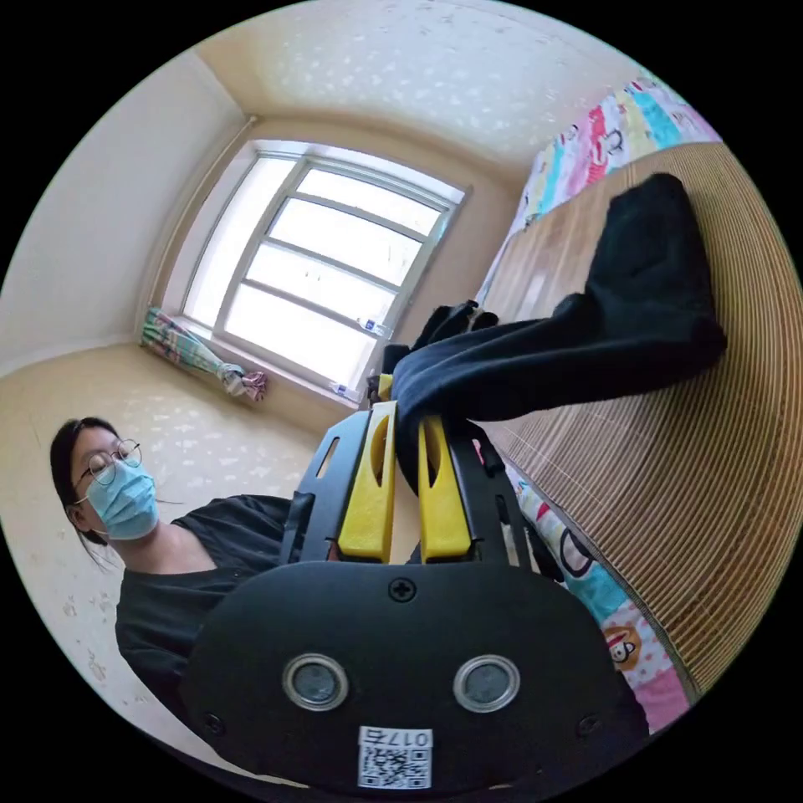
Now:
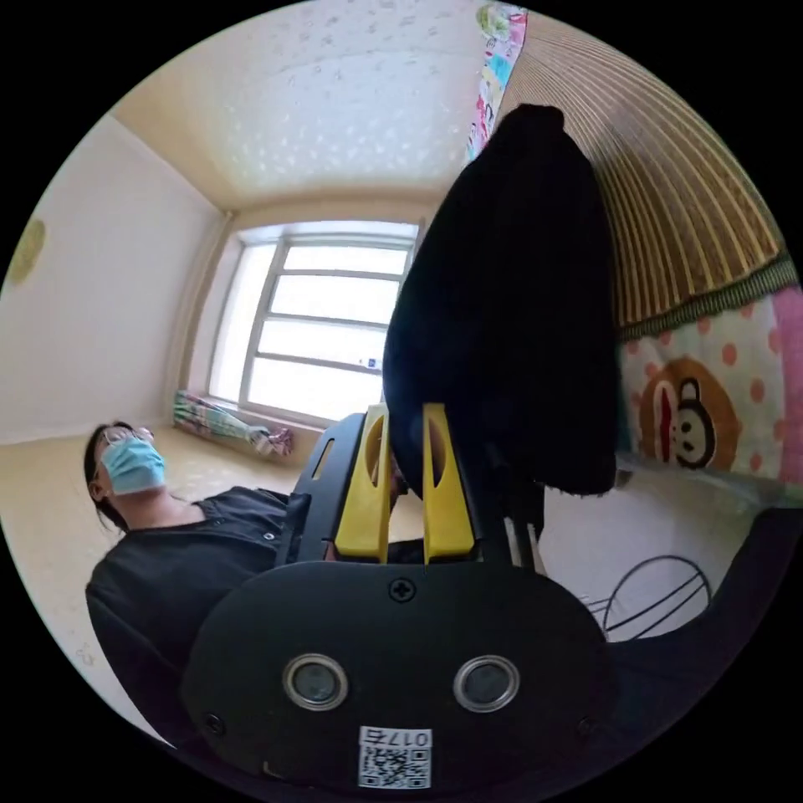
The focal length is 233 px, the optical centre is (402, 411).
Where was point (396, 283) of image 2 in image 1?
[417, 244]
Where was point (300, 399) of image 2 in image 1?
[282, 340]
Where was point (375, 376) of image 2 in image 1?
[370, 338]
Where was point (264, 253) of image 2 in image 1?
[279, 168]
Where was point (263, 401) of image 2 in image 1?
[241, 333]
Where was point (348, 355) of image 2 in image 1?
[346, 307]
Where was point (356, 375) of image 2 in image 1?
[350, 331]
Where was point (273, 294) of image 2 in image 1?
[278, 216]
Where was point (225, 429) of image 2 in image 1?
[196, 361]
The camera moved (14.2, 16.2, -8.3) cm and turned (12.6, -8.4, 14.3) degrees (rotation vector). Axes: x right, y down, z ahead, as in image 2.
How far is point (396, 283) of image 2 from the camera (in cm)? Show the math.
In image 1: (417, 244)
Lens distortion: too large to triangulate
Depth by eye ≈ 193.9 cm
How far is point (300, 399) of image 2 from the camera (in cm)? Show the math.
In image 1: (282, 340)
Lens distortion: too large to triangulate
Depth by eye ≈ 205.4 cm
